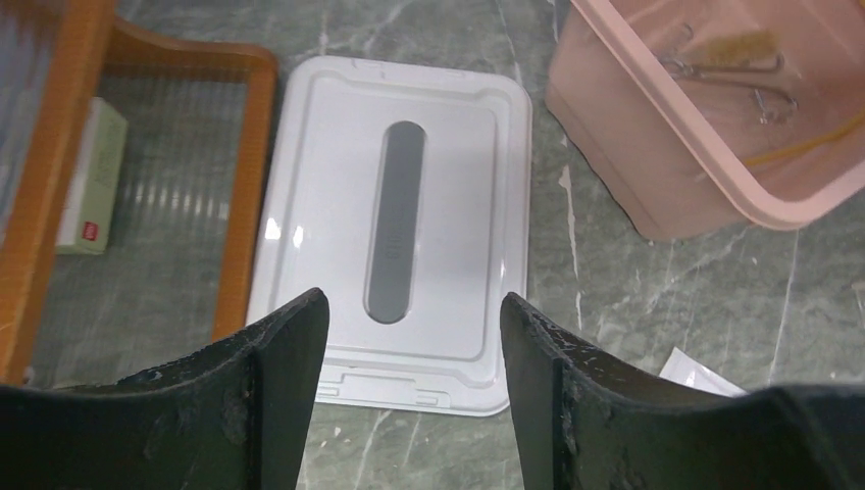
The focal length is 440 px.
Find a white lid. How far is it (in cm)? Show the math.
Position in the image: (404, 150)
Edge pixels: (374, 405), (412, 67)
Apparent size = sqrt((412 - 374)^2 + (405 - 67)^2) = 340 px
Real size: about 28.7 cm
Depth = focal length * real size / apparent size = 440 * 28.7 / 340 = 37.1 cm
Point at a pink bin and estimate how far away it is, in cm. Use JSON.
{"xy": [668, 133], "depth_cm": 26.8}
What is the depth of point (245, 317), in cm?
32.9
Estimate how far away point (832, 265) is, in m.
0.384
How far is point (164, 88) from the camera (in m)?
0.383
